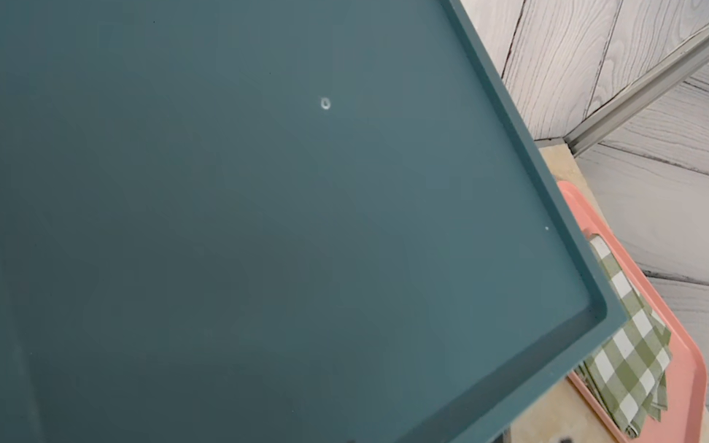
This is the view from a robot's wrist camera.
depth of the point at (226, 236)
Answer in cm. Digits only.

12.2

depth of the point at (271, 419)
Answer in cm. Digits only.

11.2

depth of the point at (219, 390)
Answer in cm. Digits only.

11.0

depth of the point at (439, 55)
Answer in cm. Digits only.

19.2

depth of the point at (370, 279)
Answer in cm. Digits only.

13.6

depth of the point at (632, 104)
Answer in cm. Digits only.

58.1

